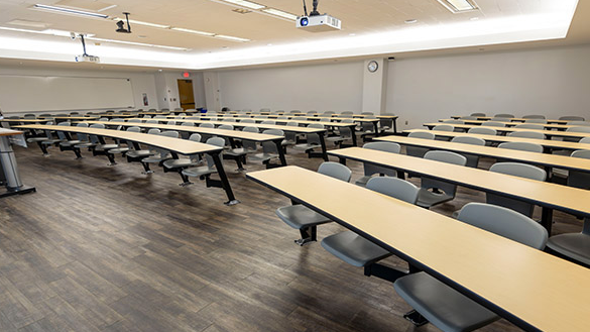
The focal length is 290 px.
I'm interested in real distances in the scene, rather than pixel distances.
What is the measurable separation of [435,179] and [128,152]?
211 inches

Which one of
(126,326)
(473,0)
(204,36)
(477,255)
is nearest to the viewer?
(477,255)

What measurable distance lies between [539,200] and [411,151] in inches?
101

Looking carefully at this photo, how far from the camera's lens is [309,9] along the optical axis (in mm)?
5680

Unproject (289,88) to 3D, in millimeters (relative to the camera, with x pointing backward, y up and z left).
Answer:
(-13430, 3652, 255)

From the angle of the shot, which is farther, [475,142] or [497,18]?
[497,18]

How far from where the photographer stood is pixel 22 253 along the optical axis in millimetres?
3019

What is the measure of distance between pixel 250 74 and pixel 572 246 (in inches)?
556

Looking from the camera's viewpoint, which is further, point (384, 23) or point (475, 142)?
point (384, 23)

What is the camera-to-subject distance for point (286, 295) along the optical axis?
248 cm

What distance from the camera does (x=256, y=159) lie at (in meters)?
5.26

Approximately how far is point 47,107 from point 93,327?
522 inches

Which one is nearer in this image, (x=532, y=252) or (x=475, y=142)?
(x=532, y=252)

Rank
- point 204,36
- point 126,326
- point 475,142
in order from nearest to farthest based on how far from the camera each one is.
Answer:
point 126,326
point 475,142
point 204,36

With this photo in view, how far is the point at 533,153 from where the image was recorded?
3.89 m

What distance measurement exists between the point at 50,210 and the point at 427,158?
532 centimetres

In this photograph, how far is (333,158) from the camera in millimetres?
7271

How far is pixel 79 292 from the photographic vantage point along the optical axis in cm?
247

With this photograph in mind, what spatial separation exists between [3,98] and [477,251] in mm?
14995

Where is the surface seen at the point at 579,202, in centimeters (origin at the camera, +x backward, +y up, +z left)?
(-230, -27, -214)

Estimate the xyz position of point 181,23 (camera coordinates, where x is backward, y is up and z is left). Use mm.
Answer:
(-6824, 3475, 2785)

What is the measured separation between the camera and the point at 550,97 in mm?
8530

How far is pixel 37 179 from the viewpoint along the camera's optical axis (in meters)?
5.63
